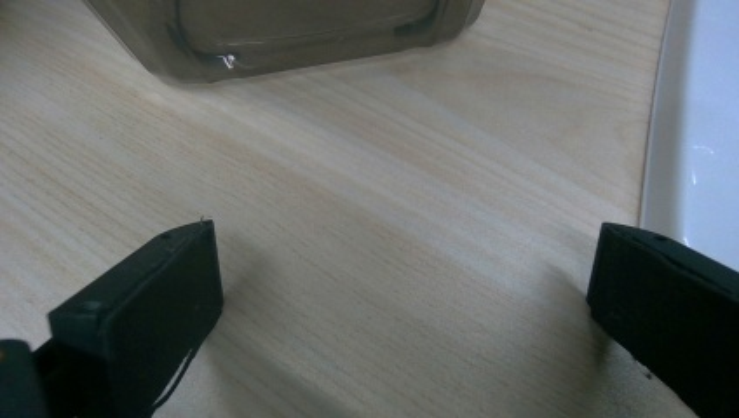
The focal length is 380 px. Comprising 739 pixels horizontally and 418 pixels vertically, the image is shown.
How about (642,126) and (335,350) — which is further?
(642,126)

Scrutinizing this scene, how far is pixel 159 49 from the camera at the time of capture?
110 mm

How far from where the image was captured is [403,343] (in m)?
0.092

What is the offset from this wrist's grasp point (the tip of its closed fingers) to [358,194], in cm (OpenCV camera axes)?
(-1.2, -1.1, -0.2)

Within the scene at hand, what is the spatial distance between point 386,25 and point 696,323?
0.409ft

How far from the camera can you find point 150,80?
0.430ft

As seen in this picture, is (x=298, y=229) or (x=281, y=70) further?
(x=281, y=70)

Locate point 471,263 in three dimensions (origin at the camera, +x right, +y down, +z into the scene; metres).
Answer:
(0.027, 0.015, 0.101)

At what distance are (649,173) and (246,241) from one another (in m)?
0.120

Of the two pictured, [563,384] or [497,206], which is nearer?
[563,384]

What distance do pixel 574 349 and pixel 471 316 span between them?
2.5 centimetres

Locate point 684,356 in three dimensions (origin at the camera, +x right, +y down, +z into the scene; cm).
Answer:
(5.3, 2.5, 6.3)

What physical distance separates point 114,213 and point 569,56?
0.158 m

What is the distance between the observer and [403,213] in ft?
0.353

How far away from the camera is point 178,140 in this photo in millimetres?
119

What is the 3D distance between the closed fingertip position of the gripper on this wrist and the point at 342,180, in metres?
0.022

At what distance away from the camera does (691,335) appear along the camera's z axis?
61 millimetres

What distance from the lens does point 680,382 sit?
0.064 metres

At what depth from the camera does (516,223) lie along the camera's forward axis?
4.17 inches

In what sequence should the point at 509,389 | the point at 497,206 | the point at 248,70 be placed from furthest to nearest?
the point at 248,70, the point at 497,206, the point at 509,389

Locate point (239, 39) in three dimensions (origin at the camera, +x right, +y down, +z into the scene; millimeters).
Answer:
(-41, -54, 121)

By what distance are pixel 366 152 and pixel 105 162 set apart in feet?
0.264

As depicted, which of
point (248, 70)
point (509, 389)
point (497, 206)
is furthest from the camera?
point (248, 70)

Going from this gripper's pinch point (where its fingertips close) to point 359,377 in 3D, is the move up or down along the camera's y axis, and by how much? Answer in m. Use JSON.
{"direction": "down", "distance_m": 0.033}

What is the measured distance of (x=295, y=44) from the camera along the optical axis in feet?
0.426

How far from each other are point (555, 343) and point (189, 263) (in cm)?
8.4

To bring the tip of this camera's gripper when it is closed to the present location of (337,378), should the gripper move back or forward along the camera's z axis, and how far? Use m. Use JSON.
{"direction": "back", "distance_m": 0.024}
